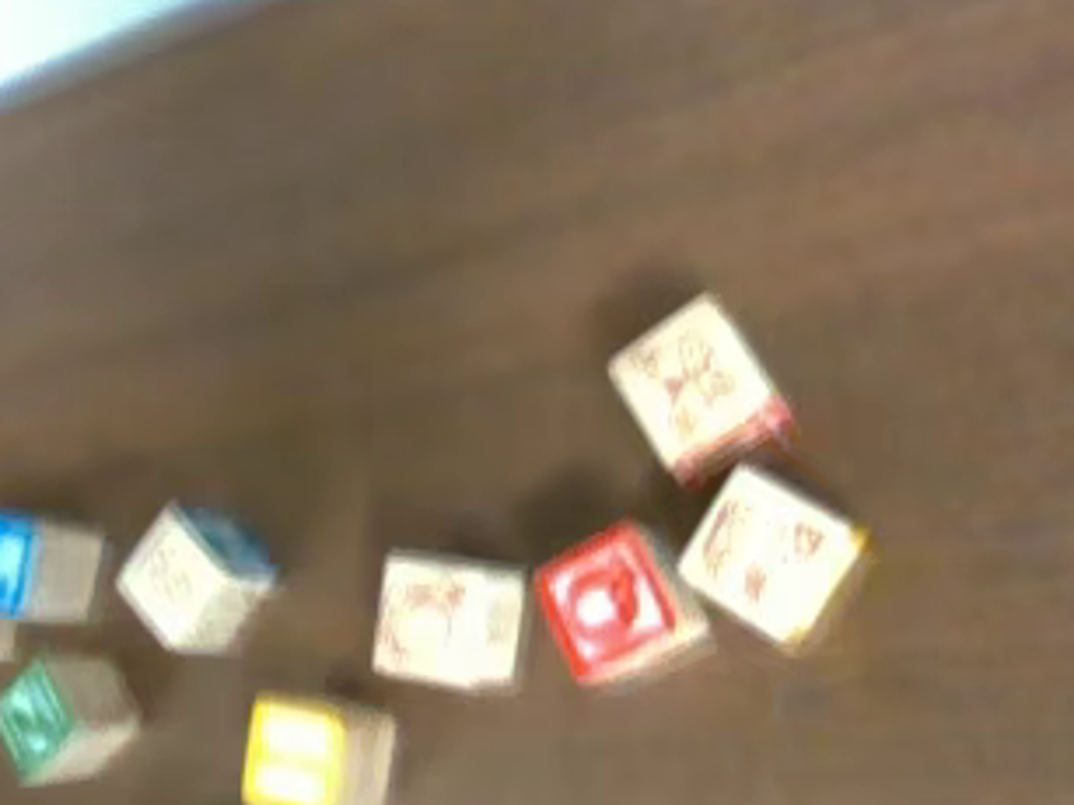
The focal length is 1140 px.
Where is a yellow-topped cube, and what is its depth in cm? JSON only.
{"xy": [320, 747], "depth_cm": 31.4}
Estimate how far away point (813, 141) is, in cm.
29.6
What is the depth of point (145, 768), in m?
0.38
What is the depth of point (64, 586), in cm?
38.0
